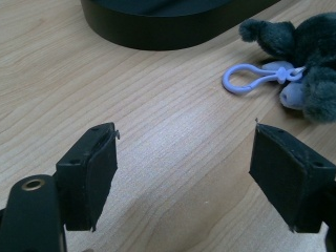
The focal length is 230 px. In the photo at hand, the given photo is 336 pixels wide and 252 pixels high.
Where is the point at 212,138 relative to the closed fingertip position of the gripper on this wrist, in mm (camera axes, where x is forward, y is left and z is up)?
(33, -22, 0)

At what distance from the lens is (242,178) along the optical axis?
132 mm

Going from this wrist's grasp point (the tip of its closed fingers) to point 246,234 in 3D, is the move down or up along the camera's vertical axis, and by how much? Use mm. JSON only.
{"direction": "down", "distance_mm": 47}

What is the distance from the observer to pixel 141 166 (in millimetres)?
134

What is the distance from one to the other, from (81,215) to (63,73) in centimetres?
13.8

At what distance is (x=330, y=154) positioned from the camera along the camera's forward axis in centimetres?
14.3

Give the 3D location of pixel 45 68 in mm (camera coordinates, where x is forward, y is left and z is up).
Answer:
(178, 97, 46)

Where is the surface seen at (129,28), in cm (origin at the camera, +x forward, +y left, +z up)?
(18.1, 3.1, 7.8)

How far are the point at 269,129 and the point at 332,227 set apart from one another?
1.50 inches

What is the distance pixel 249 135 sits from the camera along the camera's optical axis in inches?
5.87

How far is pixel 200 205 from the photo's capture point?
0.402 feet

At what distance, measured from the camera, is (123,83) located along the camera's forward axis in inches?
6.76

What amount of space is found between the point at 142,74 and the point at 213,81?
0.182ft

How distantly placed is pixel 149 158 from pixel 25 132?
83 mm

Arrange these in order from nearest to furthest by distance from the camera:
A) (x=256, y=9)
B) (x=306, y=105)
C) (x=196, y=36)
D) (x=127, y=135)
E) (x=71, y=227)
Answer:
(x=71, y=227), (x=306, y=105), (x=127, y=135), (x=196, y=36), (x=256, y=9)

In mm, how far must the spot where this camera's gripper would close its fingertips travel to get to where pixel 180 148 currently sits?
29

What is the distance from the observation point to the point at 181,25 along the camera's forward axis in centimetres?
18.0

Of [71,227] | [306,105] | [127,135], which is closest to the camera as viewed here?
[71,227]

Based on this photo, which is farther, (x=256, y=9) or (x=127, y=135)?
(x=256, y=9)

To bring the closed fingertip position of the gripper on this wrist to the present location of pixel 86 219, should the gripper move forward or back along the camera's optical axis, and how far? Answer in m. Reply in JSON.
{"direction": "back", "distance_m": 0.043}

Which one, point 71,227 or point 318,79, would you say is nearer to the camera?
point 71,227

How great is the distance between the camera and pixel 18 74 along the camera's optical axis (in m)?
0.174

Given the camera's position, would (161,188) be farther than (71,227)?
Yes

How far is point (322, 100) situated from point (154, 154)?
0.095m

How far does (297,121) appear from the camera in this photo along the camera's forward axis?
0.512 feet

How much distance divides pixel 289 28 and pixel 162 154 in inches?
5.06

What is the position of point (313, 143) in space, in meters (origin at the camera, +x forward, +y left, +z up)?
(0.146, -0.093, -0.011)
